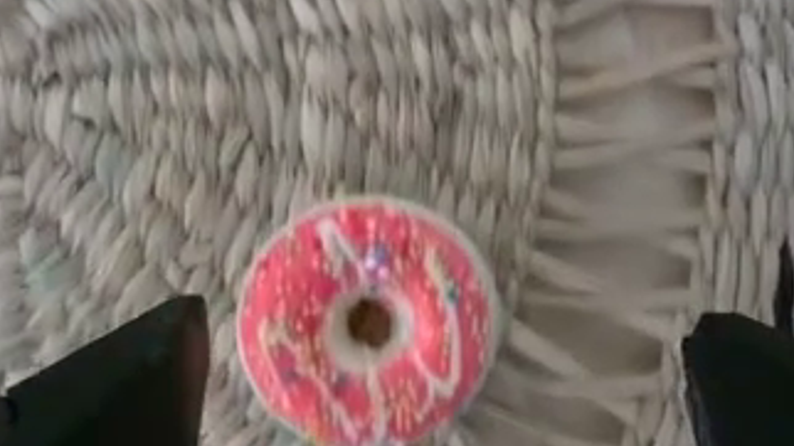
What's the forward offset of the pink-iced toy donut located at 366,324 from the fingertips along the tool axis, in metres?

around 0.034 metres

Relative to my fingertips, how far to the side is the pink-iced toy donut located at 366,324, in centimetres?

left: 1.3 centimetres

